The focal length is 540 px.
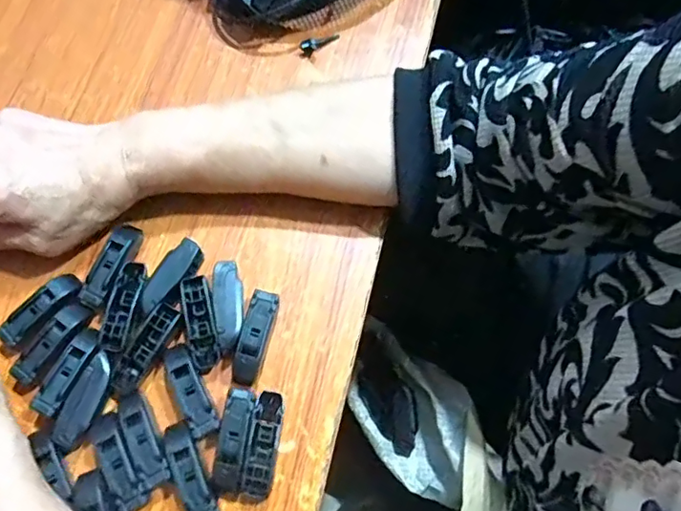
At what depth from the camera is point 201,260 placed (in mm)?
344

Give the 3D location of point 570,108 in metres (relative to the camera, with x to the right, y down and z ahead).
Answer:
(0.106, -0.068, 0.262)

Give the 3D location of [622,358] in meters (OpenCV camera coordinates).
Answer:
(0.126, 0.046, 0.257)

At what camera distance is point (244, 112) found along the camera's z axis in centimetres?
33.4

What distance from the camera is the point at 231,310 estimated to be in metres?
0.326

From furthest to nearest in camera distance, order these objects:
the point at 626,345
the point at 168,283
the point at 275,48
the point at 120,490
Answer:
the point at 275,48 → the point at 168,283 → the point at 120,490 → the point at 626,345

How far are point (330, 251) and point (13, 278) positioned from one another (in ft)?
0.682

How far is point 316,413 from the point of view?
31.7 centimetres

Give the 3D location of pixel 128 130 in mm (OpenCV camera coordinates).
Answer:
(-131, -77, 325)

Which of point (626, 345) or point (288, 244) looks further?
point (288, 244)

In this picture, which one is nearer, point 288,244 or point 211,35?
point 288,244

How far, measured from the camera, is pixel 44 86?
38.7 cm

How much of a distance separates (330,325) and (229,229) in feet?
0.304

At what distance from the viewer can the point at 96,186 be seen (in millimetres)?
313

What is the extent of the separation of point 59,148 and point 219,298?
0.132 metres

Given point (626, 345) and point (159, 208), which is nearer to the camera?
point (626, 345)

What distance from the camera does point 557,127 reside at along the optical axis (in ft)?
0.871

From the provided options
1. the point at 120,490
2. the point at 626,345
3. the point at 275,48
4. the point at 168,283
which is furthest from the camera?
the point at 275,48

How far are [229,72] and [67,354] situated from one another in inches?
8.99

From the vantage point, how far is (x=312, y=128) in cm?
32.6

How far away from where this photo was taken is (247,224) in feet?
1.170

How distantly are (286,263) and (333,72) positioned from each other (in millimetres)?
152

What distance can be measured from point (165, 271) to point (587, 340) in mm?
236
